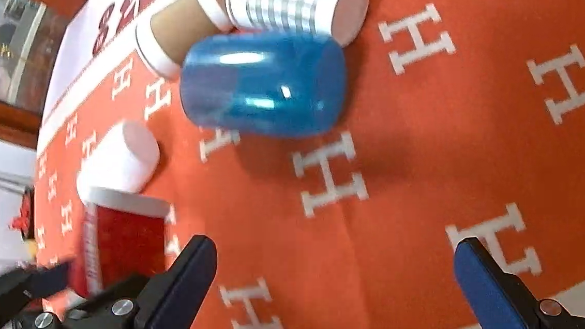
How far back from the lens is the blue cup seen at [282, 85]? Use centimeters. 18 centimeters
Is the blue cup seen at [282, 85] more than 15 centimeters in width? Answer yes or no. no
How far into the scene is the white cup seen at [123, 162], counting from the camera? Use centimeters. 24 centimeters
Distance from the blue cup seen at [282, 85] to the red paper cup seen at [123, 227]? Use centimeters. 12 centimeters
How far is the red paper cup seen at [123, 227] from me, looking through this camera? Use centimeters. 14 centimeters
